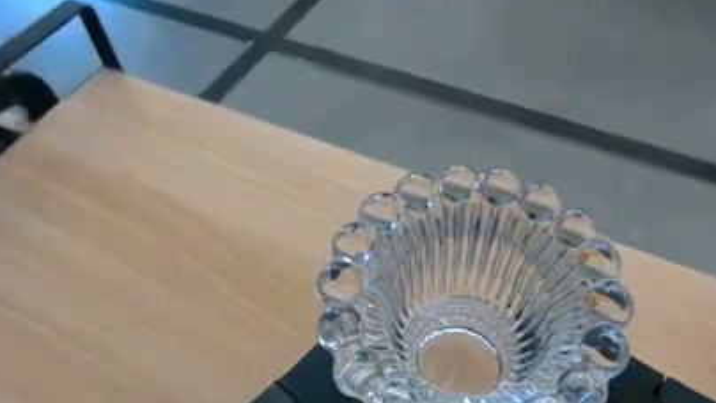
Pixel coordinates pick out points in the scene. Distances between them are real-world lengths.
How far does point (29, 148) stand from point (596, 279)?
0.774 ft

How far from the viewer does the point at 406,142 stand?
5.346 ft

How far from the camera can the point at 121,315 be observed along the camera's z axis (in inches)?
7.58

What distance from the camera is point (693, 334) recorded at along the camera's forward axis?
171 mm

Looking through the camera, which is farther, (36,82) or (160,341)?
(36,82)

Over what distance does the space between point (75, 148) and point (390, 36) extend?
5.911ft

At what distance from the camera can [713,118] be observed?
160.6 cm

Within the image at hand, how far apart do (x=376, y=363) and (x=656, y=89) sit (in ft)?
6.198

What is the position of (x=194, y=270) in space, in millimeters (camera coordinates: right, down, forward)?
(-56, 24, 201)

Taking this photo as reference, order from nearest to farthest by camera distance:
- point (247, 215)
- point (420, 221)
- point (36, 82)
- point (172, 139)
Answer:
1. point (420, 221)
2. point (247, 215)
3. point (172, 139)
4. point (36, 82)

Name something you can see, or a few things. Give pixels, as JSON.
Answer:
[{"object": "clear glass candle holder", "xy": [472, 315]}]

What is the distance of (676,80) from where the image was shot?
67.54 inches

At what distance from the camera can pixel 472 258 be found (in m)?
0.091

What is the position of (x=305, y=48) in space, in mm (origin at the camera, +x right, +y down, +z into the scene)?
(-164, -494, 1938)

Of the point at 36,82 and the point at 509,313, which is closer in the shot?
the point at 509,313

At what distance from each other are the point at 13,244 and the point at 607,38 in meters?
1.987

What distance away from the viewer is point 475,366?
0.093 m

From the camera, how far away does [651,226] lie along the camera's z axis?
1.381 m
